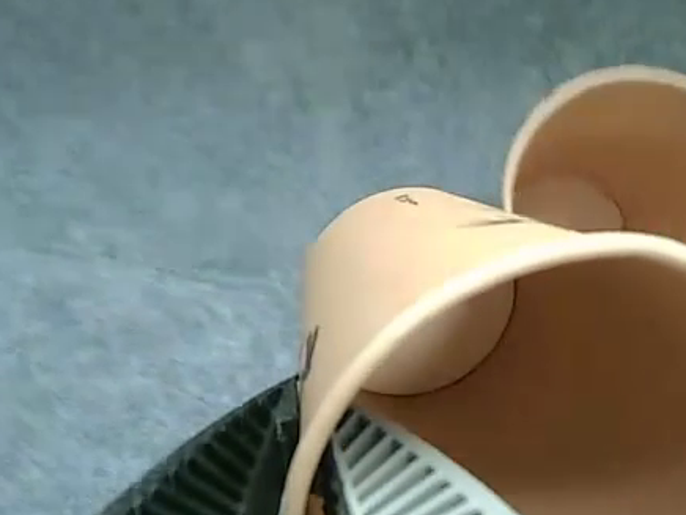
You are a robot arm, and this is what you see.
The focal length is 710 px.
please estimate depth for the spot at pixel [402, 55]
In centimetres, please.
29.6 centimetres
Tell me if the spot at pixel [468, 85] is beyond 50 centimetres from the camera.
no
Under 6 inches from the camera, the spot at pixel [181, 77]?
no
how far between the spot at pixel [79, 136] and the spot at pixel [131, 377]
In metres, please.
0.103 metres
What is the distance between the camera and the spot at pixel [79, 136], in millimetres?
302 millimetres
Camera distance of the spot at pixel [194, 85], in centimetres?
30.0 centimetres
